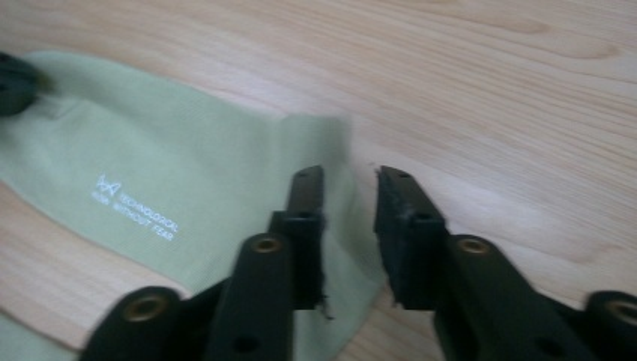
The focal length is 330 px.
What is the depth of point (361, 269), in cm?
11.0
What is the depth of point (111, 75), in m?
0.143
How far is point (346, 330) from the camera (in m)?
0.102
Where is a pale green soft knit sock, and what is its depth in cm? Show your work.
Location: (153, 166)
Edge pixels: (149, 267), (240, 108)
Size in the image = √((240 − 149)² + (267 − 108)²) = 183 px
Physical size ≈ 7.7 cm
Depth = focal length × physical size ÷ size in the image = 330 × 7.7 ÷ 183 = 13.9 cm
